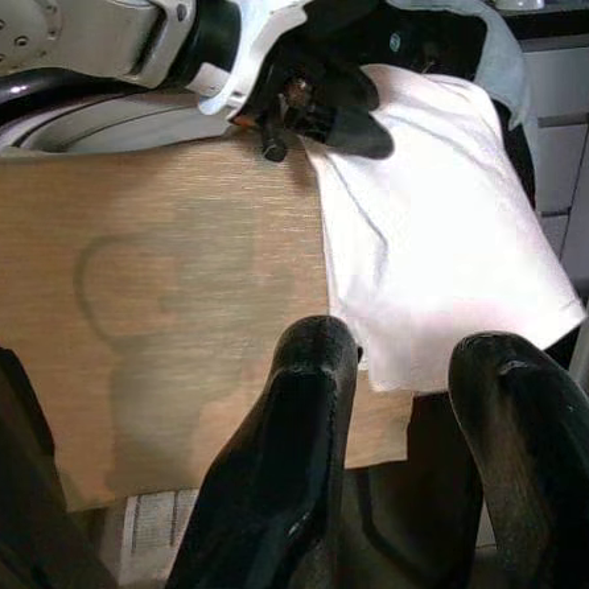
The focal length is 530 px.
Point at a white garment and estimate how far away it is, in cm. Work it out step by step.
Position in the image: (440, 256)
Endpoints: (326, 265), (518, 179)
Apparent size = √((518 - 326)² + (265 - 179)²) = 210 px
Physical size ≈ 14.1 cm
Depth = focal length × physical size / apparent size = 530 × 14.1 / 210 = 35.6 cm
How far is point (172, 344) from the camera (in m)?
0.391
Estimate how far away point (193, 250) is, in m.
0.357
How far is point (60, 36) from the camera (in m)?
0.211
